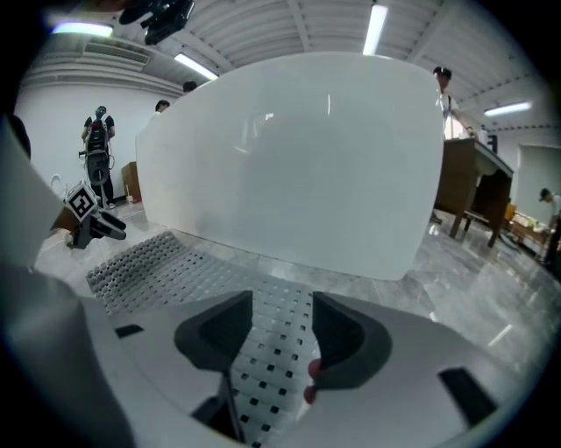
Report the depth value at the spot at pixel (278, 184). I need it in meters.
0.311 meters.

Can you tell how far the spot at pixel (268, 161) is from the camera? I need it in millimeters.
299 millimeters.

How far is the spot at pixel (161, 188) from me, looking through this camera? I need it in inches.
18.8 inches.

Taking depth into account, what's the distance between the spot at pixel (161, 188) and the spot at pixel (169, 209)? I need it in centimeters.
10.7 centimeters.

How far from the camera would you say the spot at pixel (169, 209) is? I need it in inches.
19.9 inches.

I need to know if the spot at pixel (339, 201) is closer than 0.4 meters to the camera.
Yes.

